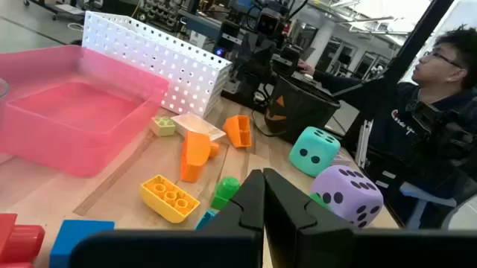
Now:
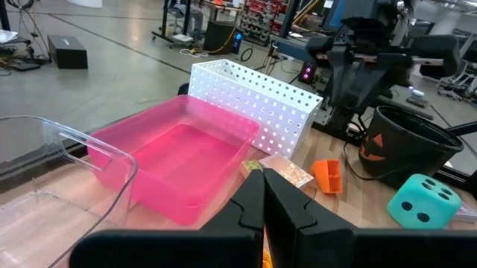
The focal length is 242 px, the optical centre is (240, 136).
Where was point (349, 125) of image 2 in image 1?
[255, 94]
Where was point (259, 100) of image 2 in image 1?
[168, 57]
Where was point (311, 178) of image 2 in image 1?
[224, 133]
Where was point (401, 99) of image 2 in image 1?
[297, 77]
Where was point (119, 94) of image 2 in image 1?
out of view
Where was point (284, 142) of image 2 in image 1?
[196, 101]
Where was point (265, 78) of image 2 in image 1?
[174, 40]
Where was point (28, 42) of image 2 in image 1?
out of view
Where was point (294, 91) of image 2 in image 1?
[204, 55]
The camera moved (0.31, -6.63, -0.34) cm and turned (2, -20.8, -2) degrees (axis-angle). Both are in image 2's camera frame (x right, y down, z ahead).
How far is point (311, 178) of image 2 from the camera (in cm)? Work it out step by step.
Match in image 1: (224, 133)
Lens distortion: small
With the camera's turn undone = (224, 133) rotated by (-2, 20.8, 2) degrees = (314, 143)
Shift in y = 143 - 178 = -35 px
Pixels from centre = 143 - 136 = 7 px
Depth = (focal length * move down - pixels from centre * move ahead) / shift = (242 * (-6.63) - 7 * (-0.34)) / (-35) = (-1604.46 - (-2.38)) / (-35) = -1602.08 / (-35) = 45.8 cm
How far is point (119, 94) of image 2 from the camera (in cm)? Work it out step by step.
Match in image 1: out of view, so can't triangulate
Estimated depth: about 256.5 cm
